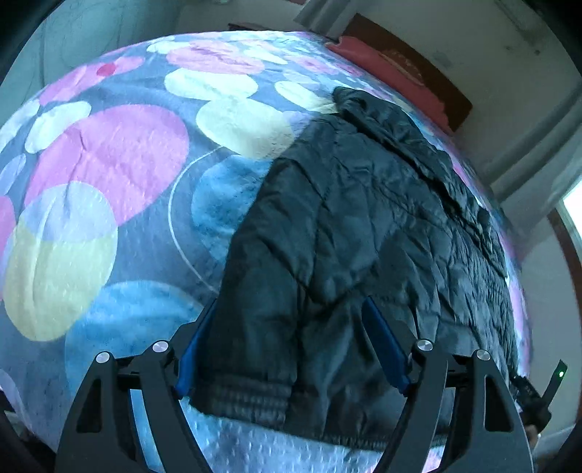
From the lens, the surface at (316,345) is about 0.105 m away.
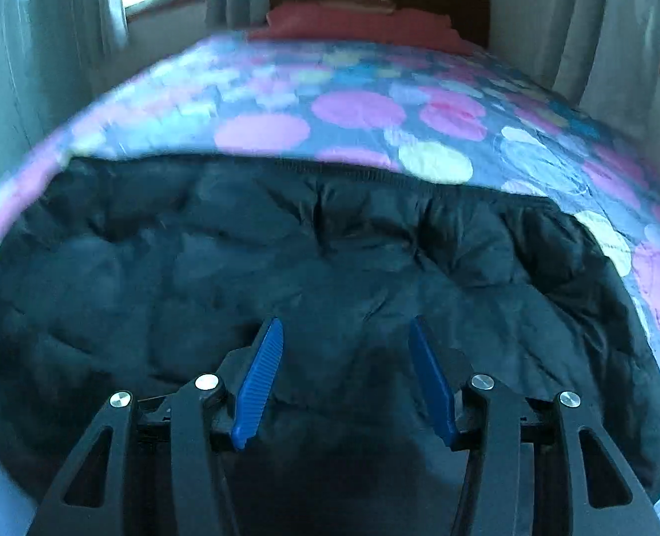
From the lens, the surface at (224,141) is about 0.371 m away.
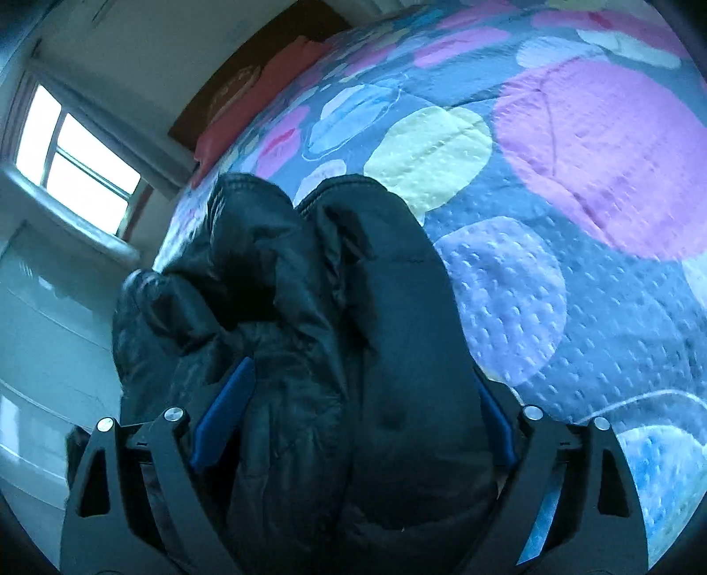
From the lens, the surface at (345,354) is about 0.093 m away.
